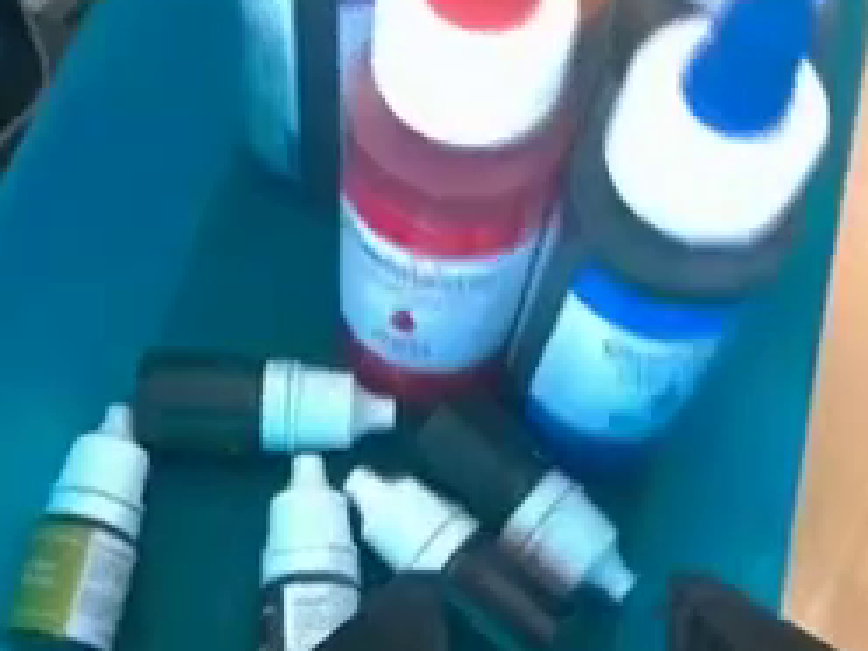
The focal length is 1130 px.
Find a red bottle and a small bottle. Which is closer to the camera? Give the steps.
Red bottle: pixel (460, 120), depth ≈ 15.8 cm
Small bottle: pixel (71, 593), depth ≈ 19.3 cm
Comparison: 15.8 < 19.3
Closer to the camera: red bottle
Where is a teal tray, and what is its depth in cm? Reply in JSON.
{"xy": [141, 236], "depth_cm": 21.5}
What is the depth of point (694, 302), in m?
0.166
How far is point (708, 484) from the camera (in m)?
0.201
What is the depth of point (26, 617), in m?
0.192
